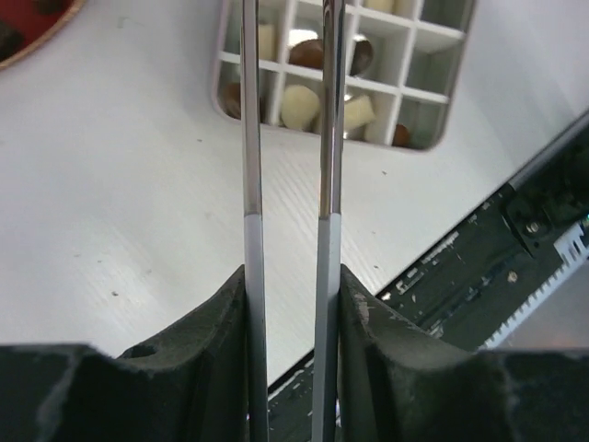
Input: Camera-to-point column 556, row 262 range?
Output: 419 mm
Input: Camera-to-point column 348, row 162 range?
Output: 354 mm
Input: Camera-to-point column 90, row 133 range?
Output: 300 mm
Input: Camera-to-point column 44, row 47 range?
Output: 289 mm
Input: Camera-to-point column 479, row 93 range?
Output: 385 mm
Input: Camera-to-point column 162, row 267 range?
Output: 319 mm
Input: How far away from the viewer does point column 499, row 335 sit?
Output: 405 mm
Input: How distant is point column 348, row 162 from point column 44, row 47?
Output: 250 mm
